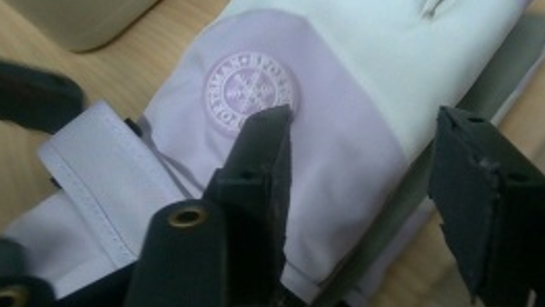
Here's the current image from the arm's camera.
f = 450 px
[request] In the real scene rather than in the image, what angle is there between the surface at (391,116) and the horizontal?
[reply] 15°
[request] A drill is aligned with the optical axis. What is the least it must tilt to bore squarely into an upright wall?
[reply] 56°
